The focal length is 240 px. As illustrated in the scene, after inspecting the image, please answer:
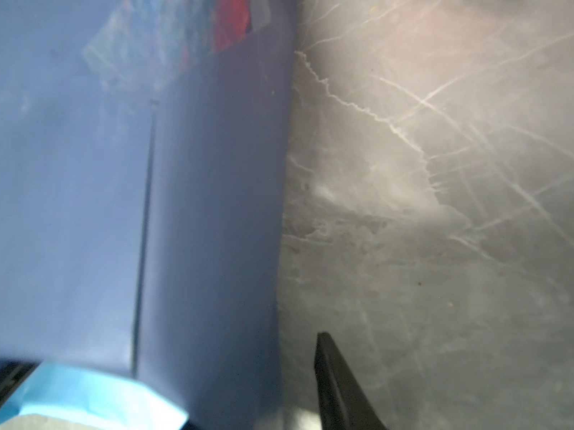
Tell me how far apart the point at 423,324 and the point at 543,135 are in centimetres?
8.3

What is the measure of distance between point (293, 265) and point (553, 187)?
0.342 ft

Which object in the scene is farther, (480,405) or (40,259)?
(480,405)

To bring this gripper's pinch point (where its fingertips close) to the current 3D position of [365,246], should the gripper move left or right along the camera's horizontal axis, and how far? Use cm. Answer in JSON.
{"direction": "right", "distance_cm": 3.8}

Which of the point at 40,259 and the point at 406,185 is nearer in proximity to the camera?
the point at 40,259

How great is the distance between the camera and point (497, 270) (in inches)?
3.73

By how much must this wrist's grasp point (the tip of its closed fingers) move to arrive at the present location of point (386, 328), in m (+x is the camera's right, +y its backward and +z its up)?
(0.045, -0.007, 0.003)

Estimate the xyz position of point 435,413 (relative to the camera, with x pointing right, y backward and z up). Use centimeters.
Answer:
(5.7, -9.6, -7.2)

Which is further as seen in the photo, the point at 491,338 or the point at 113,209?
the point at 491,338

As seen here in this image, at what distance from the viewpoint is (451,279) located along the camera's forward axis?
9.8 cm

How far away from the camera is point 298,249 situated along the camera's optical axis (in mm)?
114

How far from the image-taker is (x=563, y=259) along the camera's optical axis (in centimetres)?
9.0

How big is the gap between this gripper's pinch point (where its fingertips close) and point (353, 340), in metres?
0.034

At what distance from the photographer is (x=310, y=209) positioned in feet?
0.375

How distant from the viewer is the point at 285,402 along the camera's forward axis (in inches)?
4.35

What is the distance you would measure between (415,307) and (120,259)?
104 mm

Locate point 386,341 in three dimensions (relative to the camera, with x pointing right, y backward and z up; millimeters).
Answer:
(41, -102, -49)

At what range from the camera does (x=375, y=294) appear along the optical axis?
0.344ft

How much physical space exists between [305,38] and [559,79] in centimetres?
10.6

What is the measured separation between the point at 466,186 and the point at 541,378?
6.9 cm

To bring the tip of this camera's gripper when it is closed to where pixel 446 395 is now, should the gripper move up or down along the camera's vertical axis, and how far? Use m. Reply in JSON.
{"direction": "down", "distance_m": 0.018}

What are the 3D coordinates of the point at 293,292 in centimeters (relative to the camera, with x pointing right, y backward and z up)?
(0.3, -11.3, -3.4)

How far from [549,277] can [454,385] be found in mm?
51

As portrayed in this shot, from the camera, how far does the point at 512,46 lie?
99 mm

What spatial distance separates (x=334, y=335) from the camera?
0.353 feet
